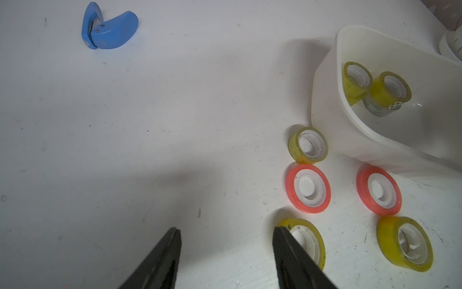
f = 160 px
<question>Is the blue cutter seen at (103, 34)'s pixel column index in the image higher than the yellow tape roll seen at (403, 255)'s?</question>
<answer>no</answer>
<question>Suppose a pointer is wrongly resting on the blue cutter seen at (103, 34) instead of the yellow tape roll seen at (403, 255). To fix it, should it slide right or left in the picture?</question>
<answer>right</answer>
